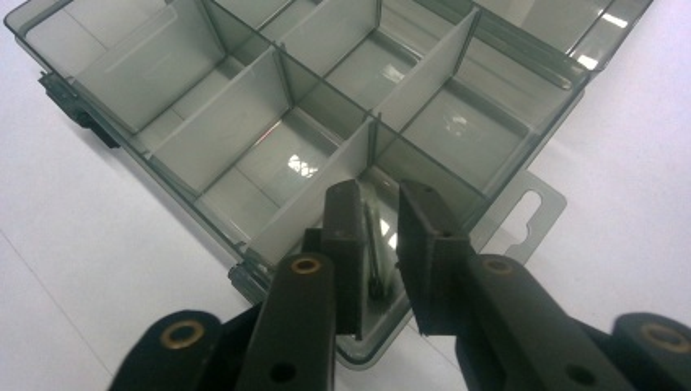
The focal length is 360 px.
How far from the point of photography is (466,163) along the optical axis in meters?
0.160

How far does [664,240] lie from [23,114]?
0.304m

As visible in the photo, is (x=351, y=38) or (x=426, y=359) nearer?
(x=426, y=359)

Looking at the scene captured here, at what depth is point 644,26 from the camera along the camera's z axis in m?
0.183

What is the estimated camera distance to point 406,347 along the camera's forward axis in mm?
136

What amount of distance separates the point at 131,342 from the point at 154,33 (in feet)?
0.414

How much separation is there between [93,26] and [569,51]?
24.3 cm

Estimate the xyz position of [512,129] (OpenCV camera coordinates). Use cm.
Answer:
(7.8, -3.1, 16.5)

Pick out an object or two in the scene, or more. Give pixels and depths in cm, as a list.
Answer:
- organizer box (269,106): 15.6 cm

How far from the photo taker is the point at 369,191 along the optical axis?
15.6 centimetres

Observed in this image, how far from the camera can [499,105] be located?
16.9cm

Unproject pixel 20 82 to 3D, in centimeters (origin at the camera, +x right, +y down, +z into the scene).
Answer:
(-17.1, -5.9, 18.5)

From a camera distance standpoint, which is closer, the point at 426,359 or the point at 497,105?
the point at 426,359

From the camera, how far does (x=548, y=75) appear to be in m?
0.141

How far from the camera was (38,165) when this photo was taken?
16.9cm

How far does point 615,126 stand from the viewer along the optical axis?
0.164m

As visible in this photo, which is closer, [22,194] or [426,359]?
[426,359]

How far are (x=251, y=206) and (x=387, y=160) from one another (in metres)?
0.062
